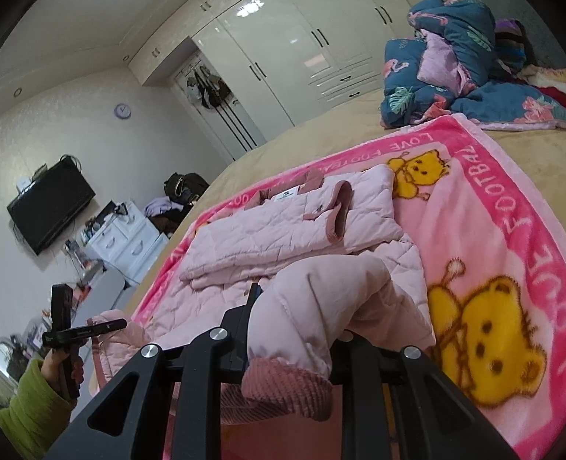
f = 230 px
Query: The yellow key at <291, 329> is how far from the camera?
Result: This photo doesn't show any yellow key.
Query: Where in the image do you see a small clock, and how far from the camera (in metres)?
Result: <122, 111>, 1.96 m
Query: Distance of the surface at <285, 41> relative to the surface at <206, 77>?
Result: About 1.34 m, straight-line.
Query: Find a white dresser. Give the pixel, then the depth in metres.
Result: <124, 240>, 1.44 m
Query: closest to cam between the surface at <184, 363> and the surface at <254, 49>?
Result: The surface at <184, 363>.
